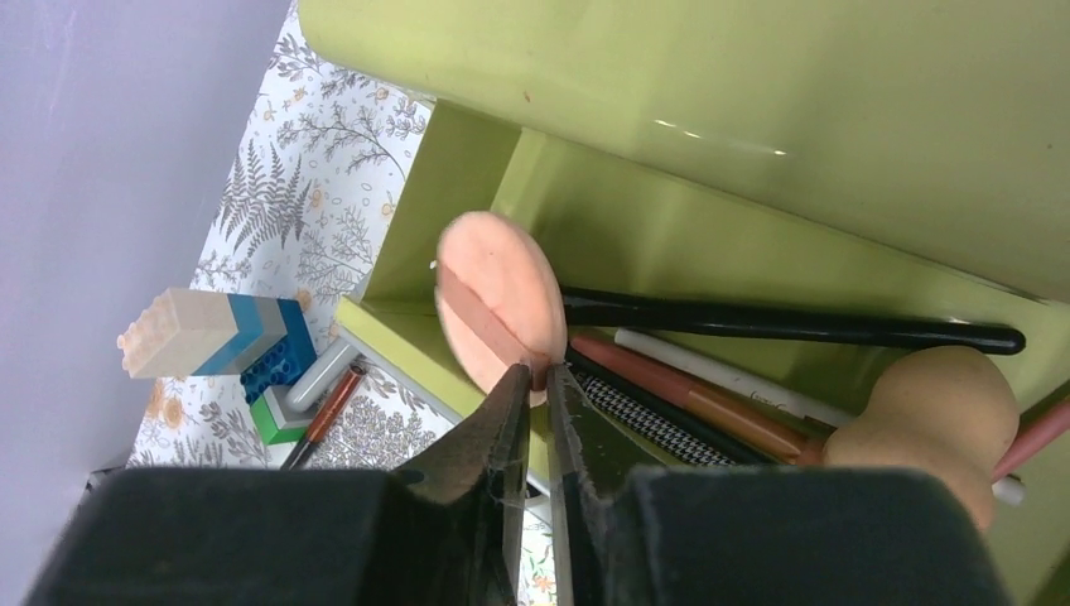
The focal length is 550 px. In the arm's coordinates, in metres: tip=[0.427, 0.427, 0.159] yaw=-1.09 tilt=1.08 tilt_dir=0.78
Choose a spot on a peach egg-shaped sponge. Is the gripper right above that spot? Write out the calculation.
Peach egg-shaped sponge: at (500, 306)
Spot straight below the gripper: (622, 377)
Error right in the image ≈ -0.008 m
Error up in the image ≈ 0.020 m
Image right, in the arm's axes = (cos(yaw), sin(yaw)) = (cos(-1.09), sin(-1.09)) = (0.462, -0.887)
Image up, in the arm's axes = (-sin(yaw), cos(yaw)) = (0.887, 0.462)
Move = error right × image right + error up × image up = -0.008 × (0.462, -0.887) + 0.020 × (0.887, 0.462) = (0.014, 0.016) m
Goal = tip + move = (0.427, 0.427) + (0.014, 0.016) = (0.441, 0.443) m
Distance to move = √(0.014² + 0.016²) = 0.021 m
Lined up (within 0.02 m)? 0.021 ≥ 0.02, so no
